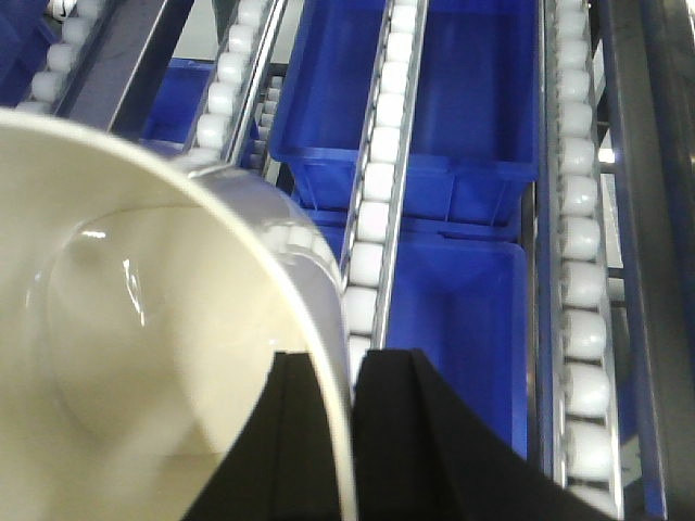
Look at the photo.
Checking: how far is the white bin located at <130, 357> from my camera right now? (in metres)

around 0.176 metres

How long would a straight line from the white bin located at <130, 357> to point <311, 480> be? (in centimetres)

around 12.0 centimetres

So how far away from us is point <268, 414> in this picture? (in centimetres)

around 8.9 centimetres

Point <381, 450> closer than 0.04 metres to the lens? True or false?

false

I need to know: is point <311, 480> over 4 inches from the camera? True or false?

false

